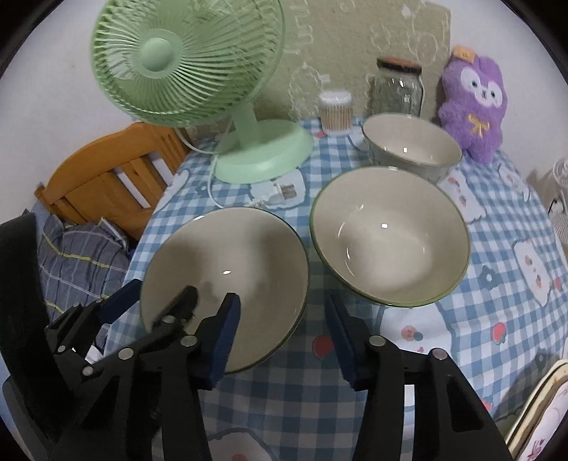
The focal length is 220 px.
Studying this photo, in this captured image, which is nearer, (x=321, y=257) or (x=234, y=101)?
(x=321, y=257)

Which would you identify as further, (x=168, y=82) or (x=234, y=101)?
(x=234, y=101)

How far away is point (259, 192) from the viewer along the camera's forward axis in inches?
11.20

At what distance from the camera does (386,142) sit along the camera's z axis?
0.24 m

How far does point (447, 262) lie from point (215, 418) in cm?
23.2

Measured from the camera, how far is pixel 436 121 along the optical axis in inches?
12.63

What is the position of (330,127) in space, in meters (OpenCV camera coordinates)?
(0.080, -0.195, 0.323)

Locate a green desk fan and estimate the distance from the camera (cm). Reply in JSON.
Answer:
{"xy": [192, 71], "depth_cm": 13.5}

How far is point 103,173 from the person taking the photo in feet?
1.52

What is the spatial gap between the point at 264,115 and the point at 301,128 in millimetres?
105

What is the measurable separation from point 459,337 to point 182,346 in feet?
0.71

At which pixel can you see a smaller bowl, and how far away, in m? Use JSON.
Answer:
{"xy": [411, 148], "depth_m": 0.236}

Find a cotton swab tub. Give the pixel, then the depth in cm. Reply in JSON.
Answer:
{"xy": [335, 111], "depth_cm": 29.2}

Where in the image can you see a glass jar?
[398,88]

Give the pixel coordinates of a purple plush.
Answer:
(472, 102)

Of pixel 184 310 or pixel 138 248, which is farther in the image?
pixel 138 248

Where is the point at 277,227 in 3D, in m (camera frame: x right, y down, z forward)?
(-0.003, -0.012, 0.162)

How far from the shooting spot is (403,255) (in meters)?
0.18

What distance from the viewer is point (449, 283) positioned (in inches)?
4.37

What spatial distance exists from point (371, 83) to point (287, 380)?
457mm

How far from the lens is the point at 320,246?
0.14 meters

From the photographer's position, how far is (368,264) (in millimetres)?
180
